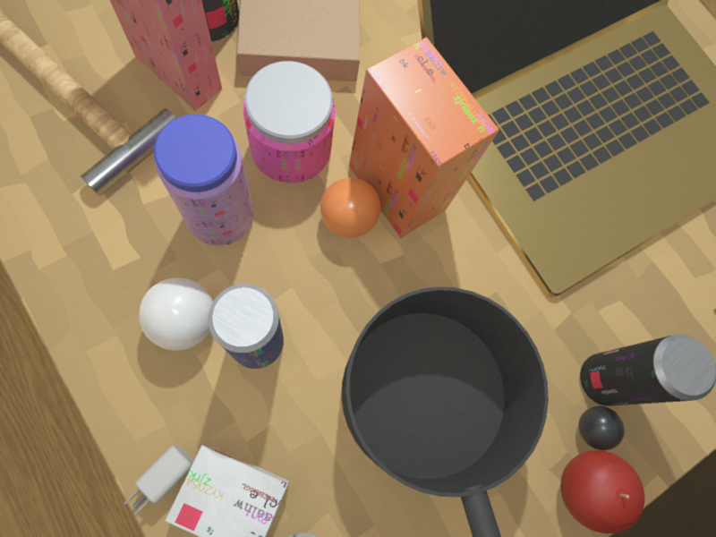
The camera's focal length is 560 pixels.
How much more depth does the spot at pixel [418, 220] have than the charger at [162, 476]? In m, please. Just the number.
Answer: 0.082
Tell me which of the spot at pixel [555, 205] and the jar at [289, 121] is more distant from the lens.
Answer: spot at pixel [555, 205]
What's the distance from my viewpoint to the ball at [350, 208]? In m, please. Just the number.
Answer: 0.537
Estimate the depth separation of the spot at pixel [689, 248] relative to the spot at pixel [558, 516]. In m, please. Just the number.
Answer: 0.090
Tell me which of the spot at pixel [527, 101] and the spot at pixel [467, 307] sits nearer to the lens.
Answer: spot at pixel [467, 307]
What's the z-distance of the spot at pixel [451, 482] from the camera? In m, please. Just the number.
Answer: 0.494
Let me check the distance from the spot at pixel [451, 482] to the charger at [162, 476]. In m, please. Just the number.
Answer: 0.251
